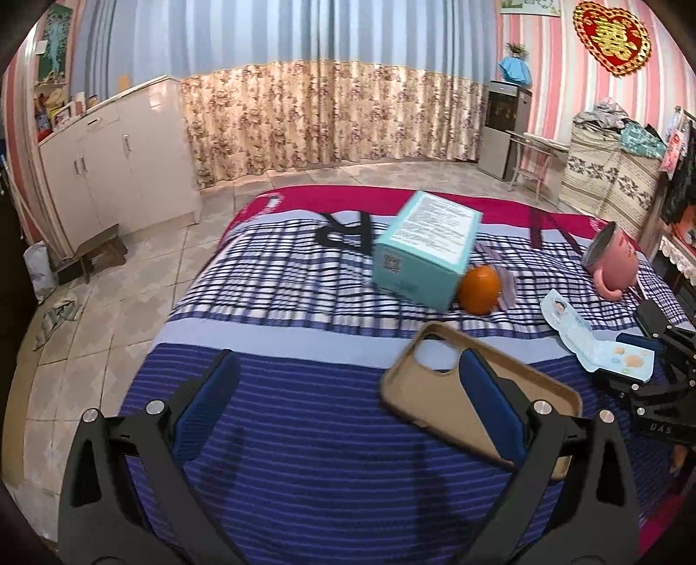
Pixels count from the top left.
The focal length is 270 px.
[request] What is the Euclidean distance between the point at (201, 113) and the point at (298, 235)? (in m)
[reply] 1.941 m
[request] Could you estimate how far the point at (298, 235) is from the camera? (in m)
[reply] 0.280 m
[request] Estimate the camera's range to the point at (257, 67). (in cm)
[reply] 143.9 cm
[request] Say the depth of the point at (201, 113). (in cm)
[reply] 147.5 cm
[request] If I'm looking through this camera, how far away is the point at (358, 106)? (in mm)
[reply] 1929 mm
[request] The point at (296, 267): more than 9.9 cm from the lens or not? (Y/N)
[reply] Y
